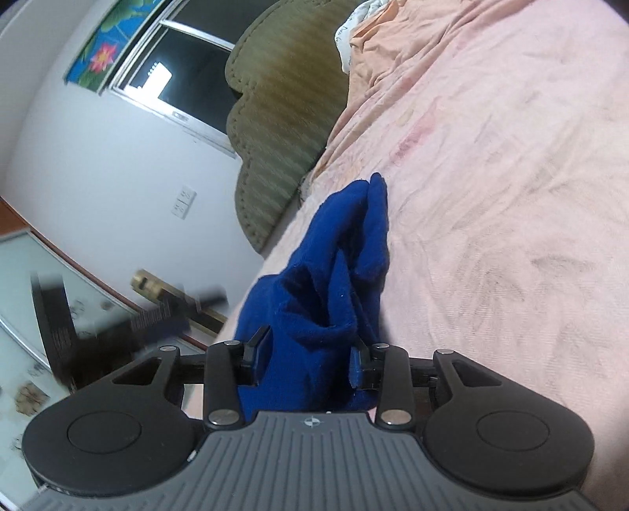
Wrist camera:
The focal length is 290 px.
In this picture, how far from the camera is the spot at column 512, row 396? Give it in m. About 0.055 m.
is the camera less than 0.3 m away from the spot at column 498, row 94 Yes
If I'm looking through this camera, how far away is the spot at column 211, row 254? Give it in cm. I'd say 163.9 cm.
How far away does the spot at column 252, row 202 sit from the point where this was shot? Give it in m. 1.552 m or so.
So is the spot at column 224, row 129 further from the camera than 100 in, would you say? No
